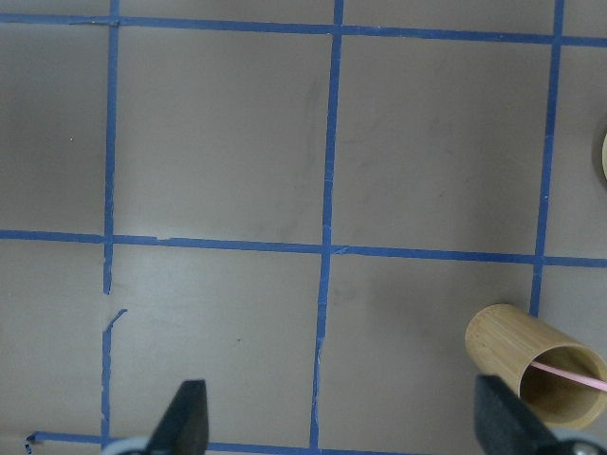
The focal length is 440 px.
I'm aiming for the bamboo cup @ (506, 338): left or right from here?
With respect to the fingers, the bamboo cup @ (506, 338) is located on the right.

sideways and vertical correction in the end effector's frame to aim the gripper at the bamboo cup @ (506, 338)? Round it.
The alignment correction needed for the bamboo cup @ (506, 338) in the tool frame is 18 centimeters to the right and 7 centimeters down.

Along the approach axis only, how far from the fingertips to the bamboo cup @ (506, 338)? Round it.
The forward offset of the bamboo cup @ (506, 338) from the gripper's fingertips along the gripper's pointing direction is 25 centimeters.

